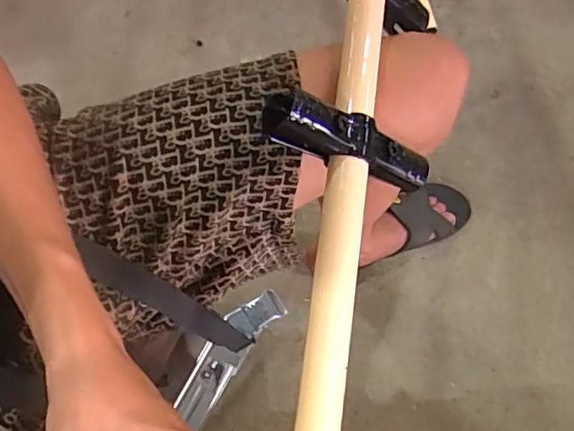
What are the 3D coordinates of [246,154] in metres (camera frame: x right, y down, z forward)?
(-0.030, -0.044, 0.406)

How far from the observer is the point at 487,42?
101.8cm

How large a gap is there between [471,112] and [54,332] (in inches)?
33.25

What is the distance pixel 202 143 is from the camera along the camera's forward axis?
0.399 meters

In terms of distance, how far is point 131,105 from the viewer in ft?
1.369

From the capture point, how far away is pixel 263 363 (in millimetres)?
836

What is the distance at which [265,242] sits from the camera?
1.561 ft

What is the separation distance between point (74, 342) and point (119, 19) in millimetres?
846

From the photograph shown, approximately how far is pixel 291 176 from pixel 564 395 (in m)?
0.640

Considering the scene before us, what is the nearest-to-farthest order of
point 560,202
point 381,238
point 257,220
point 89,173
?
point 89,173
point 257,220
point 381,238
point 560,202

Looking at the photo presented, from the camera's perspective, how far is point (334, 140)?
1.195 feet

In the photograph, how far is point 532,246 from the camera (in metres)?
0.898

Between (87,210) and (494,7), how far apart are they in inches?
35.82

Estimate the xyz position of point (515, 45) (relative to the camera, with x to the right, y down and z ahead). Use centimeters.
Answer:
(41.5, -30.9, 102.4)

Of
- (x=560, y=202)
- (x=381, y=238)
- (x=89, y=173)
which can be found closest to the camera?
(x=89, y=173)

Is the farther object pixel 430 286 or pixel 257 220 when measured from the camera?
pixel 430 286

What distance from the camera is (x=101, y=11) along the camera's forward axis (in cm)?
103.0

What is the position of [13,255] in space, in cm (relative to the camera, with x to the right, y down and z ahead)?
(-15.6, 2.3, 31.5)

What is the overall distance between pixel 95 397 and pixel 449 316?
2.199 feet

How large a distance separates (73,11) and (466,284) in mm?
867

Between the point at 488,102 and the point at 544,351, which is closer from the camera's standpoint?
the point at 544,351

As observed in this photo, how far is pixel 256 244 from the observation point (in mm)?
468

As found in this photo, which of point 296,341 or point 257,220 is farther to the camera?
point 296,341
